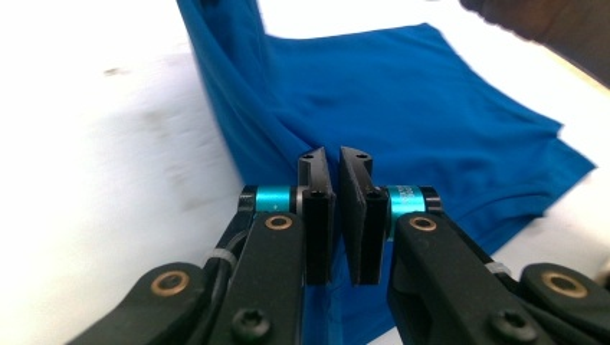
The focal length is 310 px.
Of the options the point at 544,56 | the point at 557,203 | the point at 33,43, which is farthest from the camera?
the point at 544,56

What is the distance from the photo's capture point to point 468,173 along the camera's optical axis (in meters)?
0.222

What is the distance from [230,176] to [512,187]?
19.3cm

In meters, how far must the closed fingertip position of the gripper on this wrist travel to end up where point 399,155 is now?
0.120

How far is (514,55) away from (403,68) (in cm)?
20.3

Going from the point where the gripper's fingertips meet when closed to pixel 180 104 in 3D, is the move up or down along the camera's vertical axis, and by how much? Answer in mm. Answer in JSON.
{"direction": "up", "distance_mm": 47}

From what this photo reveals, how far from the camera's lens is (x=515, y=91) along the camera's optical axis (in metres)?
0.326

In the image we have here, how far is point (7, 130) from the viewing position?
6.45 inches

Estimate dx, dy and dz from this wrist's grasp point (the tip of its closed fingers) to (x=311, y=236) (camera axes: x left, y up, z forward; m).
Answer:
(0.008, -0.015, -0.027)

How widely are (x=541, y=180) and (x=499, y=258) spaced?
89 millimetres

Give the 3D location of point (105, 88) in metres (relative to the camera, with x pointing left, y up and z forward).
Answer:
(0.127, 0.054, 0.197)

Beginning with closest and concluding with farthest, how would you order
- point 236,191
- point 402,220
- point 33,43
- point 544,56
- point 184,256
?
point 402,220, point 184,256, point 236,191, point 33,43, point 544,56

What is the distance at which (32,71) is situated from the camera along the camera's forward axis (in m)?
0.192

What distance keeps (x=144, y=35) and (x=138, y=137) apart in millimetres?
109

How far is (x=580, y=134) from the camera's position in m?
0.302

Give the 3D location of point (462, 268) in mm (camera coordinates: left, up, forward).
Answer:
(-30, -18, 60)

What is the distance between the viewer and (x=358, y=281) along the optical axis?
0.289 feet

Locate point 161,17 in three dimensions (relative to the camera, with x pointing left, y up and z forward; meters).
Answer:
(0.120, 0.130, 0.260)

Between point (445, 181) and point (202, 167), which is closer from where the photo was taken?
point (202, 167)

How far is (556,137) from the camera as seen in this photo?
0.264 m

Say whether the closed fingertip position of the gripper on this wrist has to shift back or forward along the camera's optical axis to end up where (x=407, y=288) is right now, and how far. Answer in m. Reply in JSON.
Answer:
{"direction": "back", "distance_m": 0.038}

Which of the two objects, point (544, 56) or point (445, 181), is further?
point (544, 56)

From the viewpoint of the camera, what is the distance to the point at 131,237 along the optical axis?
14.4 centimetres

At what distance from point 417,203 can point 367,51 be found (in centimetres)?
24.1

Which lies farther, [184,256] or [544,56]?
[544,56]

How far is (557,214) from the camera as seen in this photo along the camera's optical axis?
0.219 m
